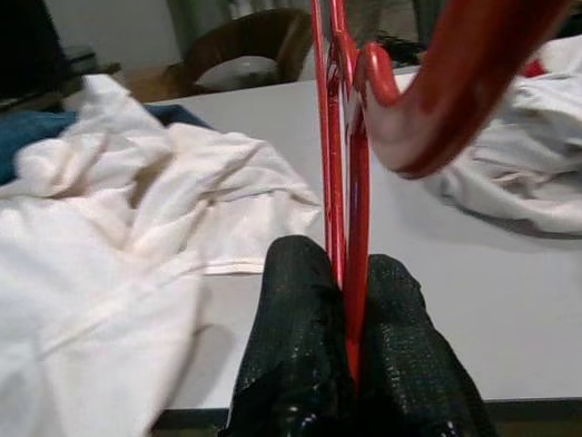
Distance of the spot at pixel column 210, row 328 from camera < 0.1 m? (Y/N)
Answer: N
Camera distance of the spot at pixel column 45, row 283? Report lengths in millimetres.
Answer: 256 mm
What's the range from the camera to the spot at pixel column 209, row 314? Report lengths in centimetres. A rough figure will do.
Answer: 28 cm
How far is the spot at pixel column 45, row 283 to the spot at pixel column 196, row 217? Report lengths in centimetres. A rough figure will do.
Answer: 12 cm
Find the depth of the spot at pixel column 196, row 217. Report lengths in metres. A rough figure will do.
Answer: 0.35 m
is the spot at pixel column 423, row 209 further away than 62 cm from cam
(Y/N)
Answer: N
